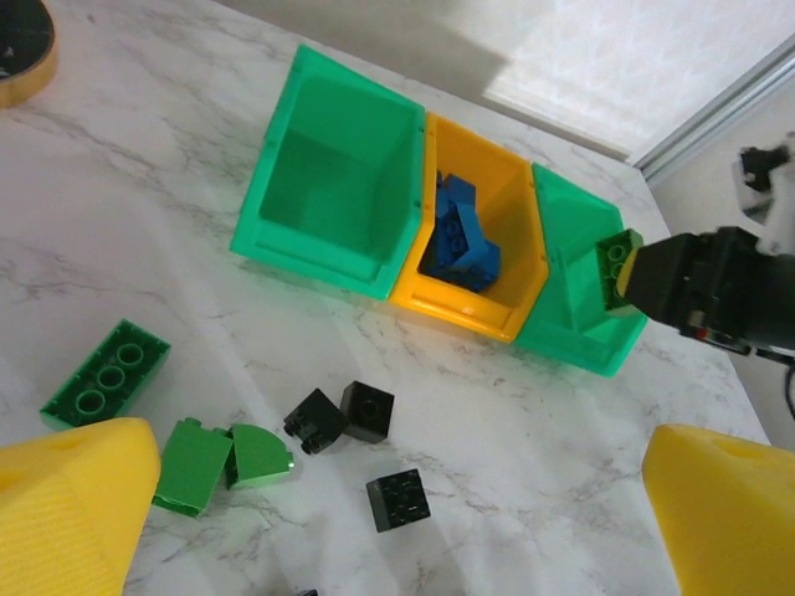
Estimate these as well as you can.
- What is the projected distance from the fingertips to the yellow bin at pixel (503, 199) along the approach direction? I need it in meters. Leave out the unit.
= 0.407
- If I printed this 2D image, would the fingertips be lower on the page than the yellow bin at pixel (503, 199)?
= yes
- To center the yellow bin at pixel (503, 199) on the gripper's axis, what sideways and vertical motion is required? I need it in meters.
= right: 0.100, then down: 0.084
